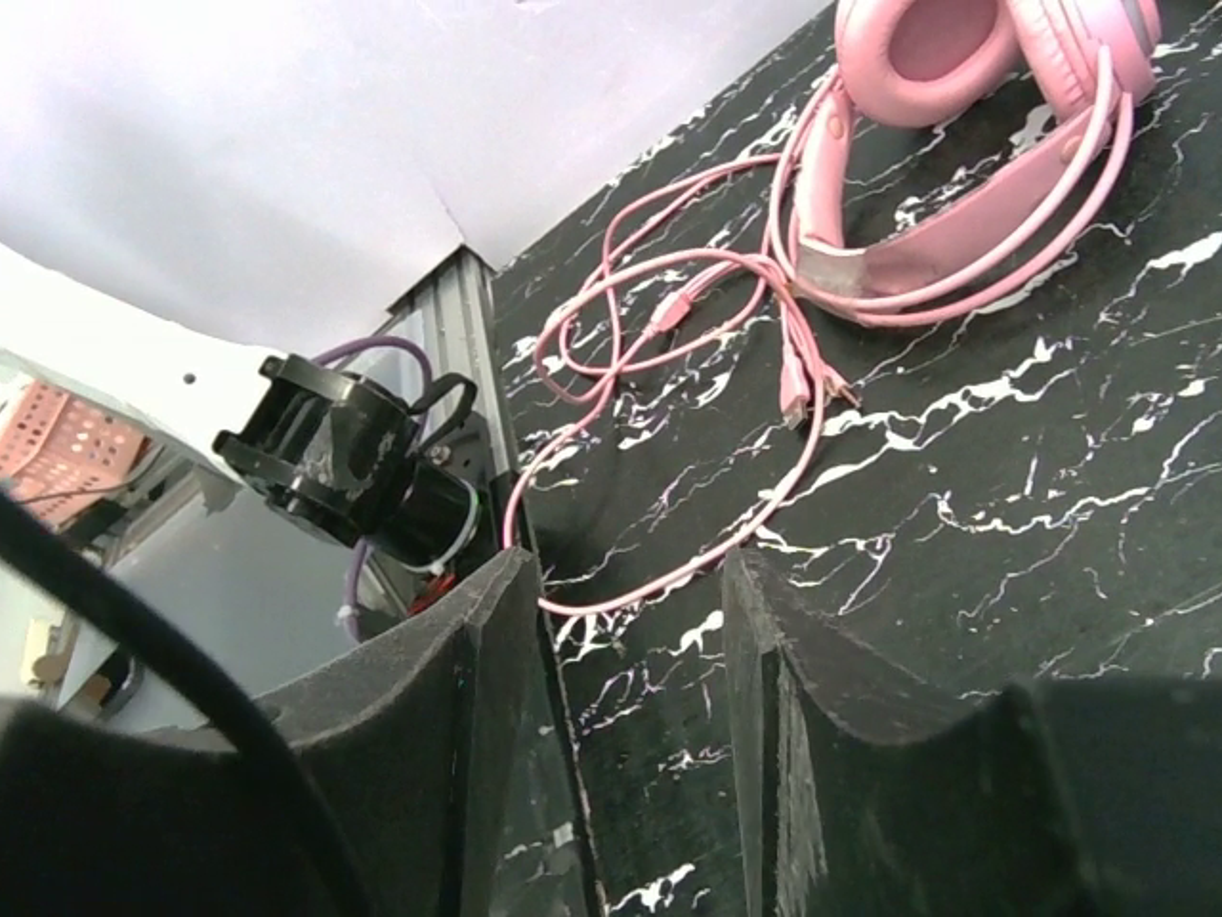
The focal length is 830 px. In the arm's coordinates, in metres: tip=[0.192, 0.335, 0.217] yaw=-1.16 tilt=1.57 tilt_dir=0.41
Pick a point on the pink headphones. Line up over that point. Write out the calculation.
Pink headphones: at (927, 52)
Where the gripper would land: (969, 835)
Gap right in the image ≈ 0.090 m (measured in the arm's xy plane; from this camera angle, the point appears left of the landing spot)
Gap up in the image ≈ 0.368 m
Image right, in the arm's axes = (cos(yaw), sin(yaw)) = (cos(-1.16), sin(-1.16)) = (0.399, -0.917)
Image up, in the arm's axes = (-sin(yaw), cos(yaw)) = (0.917, 0.399)
Move = gap right · image right + gap up · image up = 0.090 · (0.399, -0.917) + 0.368 · (0.917, 0.399) = (0.373, 0.064) m
New position = tip + move = (0.192, 0.335) + (0.373, 0.064) = (0.565, 0.399) m
Length of the move = √(0.373² + 0.064²) = 0.378 m
Lined up already (within 0.02 m)? 0.378 ≥ 0.02, so no
